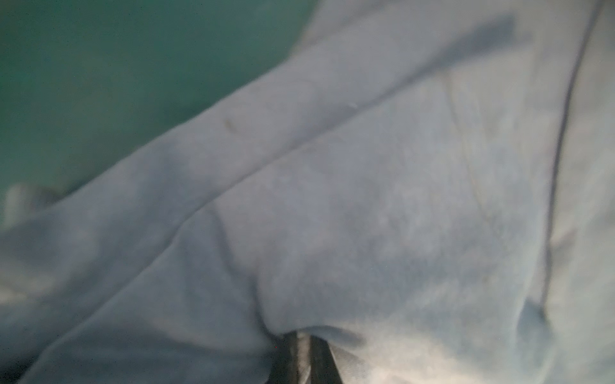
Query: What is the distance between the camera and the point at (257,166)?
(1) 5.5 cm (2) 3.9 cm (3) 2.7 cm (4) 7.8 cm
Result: 4
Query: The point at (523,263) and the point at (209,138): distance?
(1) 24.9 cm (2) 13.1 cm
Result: 2
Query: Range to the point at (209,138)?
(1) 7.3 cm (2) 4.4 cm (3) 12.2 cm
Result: 1
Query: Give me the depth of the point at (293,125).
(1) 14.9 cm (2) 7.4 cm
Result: 2
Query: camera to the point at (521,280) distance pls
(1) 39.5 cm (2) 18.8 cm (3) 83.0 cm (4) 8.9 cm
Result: 4
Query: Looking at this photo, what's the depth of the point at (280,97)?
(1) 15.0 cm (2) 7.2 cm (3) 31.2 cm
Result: 2
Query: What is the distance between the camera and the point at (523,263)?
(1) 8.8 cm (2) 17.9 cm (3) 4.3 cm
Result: 1
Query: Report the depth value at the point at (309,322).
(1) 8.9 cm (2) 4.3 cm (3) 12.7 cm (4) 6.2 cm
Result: 1
